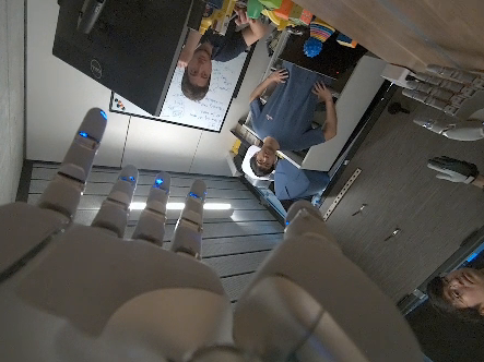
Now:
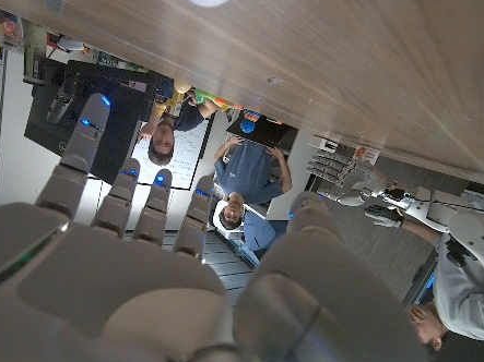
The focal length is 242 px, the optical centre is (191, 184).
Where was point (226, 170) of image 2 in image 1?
[263, 112]
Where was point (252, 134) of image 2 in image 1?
[315, 59]
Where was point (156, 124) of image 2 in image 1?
[193, 51]
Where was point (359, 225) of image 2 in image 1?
[409, 180]
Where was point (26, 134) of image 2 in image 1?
[54, 53]
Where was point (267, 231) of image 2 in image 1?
[300, 181]
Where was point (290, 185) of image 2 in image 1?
[334, 133]
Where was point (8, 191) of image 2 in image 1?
[38, 121]
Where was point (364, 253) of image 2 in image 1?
[407, 211]
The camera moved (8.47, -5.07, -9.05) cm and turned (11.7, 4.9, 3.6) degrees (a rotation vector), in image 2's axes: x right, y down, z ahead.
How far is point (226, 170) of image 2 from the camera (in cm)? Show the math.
Match in image 1: (263, 112)
Lens distortion: small
Without the rotation = (263, 112) rotated by (-11.7, -4.9, -3.6) degrees = (236, 161)
Parallax in x = 236 − 226 = 10 px
Pixels from centre = 236 − 191 = 45 px
Depth = (focal length × move right − pixels from centre × move ahead) / parallax = (242 × 8.47 − 45 × (-9.05)) / 10 = (2049.74 − (-407.25)) / 10 = 2456.99 / 10 = 245.7 cm
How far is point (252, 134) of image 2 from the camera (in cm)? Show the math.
Match in image 1: (315, 59)
Lens distortion: small, but non-square pixels can throw off triangulation
Depth ≈ 121.6 cm
